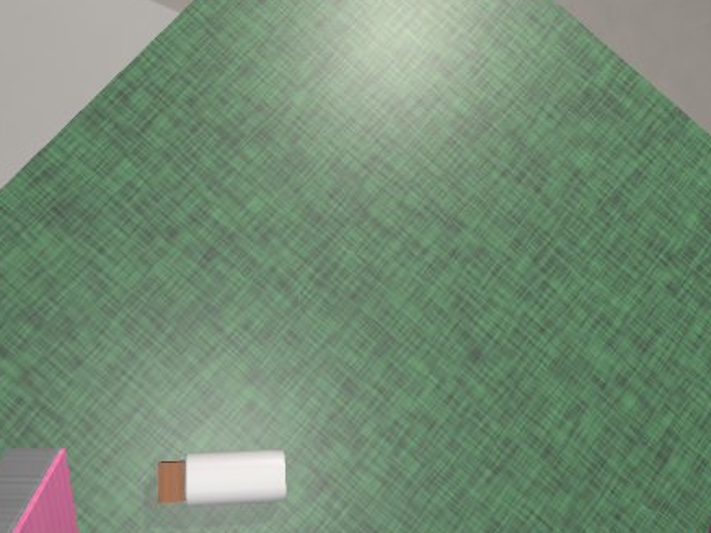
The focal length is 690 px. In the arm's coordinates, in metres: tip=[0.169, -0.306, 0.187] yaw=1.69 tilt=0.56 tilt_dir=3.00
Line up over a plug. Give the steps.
Plug: pixel (224, 478)
Going straight down, the gripper lands at: (259, 437)
Offset right in the picture ≈ -0.015 m
Offset up in the picture ≈ -0.015 m
Picture right, in the arm's axes = (cos(yaw), sin(yaw)) = (cos(1.69), sin(1.69)) = (-0.119, 0.993)
Picture up, in the arm's axes = (-sin(yaw), cos(yaw)) = (-0.993, -0.119)
Move = offset right × picture right + offset up × picture up = -0.015 × (-0.119, 0.993) + (-0.015) × (-0.993, -0.119) = (0.017, -0.013) m
Target = tip + move = (0.169, -0.306) + (0.017, -0.013) = (0.186, -0.319) m
Length of the move = √(0.017² + (-0.013)²) = 0.021 m
Already lined up (within 0.02 m)? 0.021 ≥ 0.02, so no
